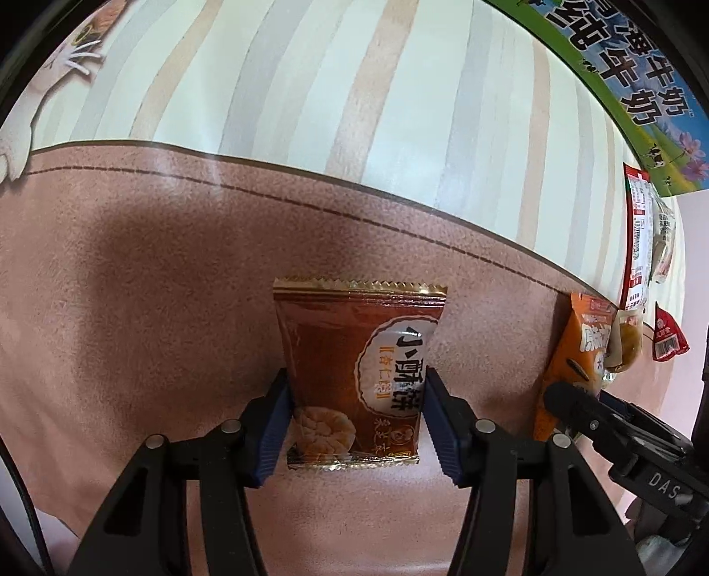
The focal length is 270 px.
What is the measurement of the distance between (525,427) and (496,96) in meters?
0.213

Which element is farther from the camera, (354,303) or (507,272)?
(507,272)

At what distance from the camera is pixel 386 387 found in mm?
101

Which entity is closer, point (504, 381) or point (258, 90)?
point (258, 90)

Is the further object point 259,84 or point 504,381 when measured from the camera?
point 504,381

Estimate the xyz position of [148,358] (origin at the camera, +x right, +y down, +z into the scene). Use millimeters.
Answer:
(-107, 35, 109)

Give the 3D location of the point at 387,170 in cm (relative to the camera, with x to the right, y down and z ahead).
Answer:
(1.3, -4.9, 10.5)

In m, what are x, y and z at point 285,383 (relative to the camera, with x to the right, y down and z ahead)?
(-0.027, 0.038, 0.101)

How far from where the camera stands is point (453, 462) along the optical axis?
66mm

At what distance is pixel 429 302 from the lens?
0.093 meters

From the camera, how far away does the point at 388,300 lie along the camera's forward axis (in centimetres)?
9.2

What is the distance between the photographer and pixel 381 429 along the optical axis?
0.105m

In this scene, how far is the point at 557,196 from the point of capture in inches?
4.74

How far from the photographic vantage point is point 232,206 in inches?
4.24

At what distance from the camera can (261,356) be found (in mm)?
118

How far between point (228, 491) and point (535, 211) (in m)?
0.169

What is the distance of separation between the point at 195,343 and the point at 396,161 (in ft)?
0.401

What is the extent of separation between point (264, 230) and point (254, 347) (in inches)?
2.06

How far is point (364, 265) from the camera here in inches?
4.65

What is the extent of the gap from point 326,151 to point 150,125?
0.092 meters

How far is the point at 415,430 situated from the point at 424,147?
0.407 ft
